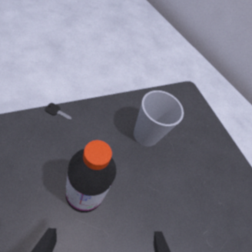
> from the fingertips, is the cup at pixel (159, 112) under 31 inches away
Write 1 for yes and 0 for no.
1
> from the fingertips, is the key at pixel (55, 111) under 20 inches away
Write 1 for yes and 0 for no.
1
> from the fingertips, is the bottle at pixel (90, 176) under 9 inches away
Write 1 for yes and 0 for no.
1
